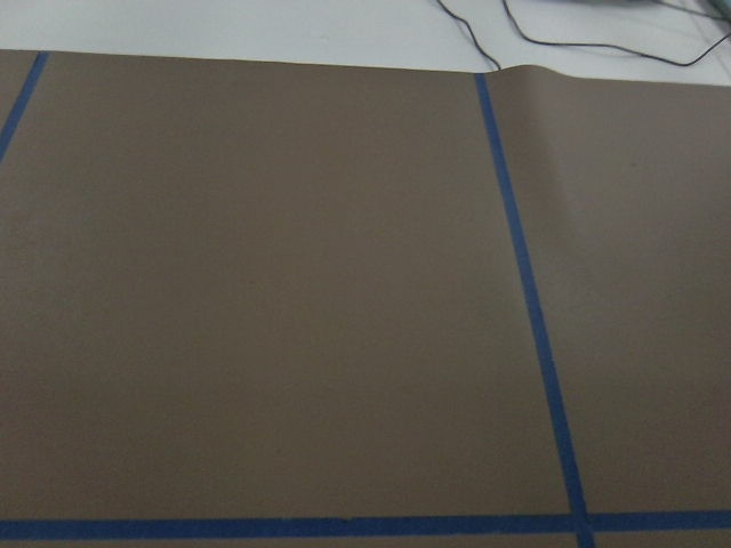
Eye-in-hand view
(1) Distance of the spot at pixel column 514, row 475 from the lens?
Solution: 31.0 centimeters.
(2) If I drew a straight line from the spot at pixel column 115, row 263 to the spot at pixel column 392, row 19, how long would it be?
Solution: 52.9 centimeters.
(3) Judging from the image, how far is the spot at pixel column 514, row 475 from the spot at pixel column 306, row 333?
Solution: 15.3 centimeters.
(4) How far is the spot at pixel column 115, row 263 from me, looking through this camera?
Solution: 36.5 centimeters.
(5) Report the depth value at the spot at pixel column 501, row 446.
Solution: 31.9 centimeters.
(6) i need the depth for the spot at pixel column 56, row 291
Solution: 35.0 centimeters.
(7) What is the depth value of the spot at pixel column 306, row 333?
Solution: 34.8 centimeters.
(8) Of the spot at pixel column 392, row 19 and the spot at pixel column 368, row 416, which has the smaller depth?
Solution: The spot at pixel column 368, row 416.
